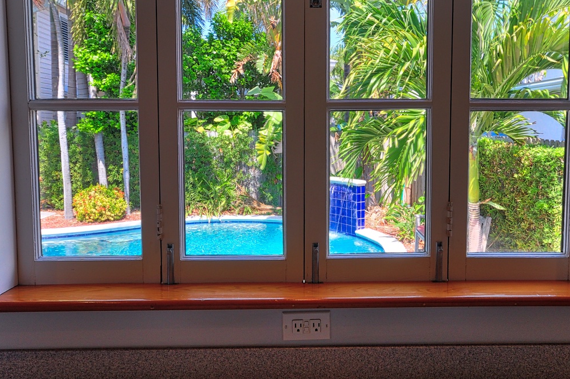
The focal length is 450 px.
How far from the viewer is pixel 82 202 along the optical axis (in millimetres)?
1368

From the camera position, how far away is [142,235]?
53.8 inches

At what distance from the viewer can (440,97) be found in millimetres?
1277

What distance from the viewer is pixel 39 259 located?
1387 millimetres

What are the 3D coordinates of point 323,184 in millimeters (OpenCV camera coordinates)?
(115, -17, 1325)

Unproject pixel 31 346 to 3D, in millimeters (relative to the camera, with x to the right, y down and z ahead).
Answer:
(-672, 414, 1285)

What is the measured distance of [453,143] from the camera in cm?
129

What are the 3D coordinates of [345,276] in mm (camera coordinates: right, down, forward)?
(183, 257, 1365)

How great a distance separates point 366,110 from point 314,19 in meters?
0.30

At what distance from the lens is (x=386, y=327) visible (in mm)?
1244

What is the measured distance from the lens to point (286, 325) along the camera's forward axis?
4.11 ft

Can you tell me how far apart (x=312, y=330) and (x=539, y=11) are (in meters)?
1.12

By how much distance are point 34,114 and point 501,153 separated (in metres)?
1.37

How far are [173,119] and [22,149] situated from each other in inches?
17.4

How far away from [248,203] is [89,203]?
462mm

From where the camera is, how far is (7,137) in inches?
52.1

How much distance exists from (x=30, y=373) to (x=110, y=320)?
9.7 inches

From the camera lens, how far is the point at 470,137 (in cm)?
130
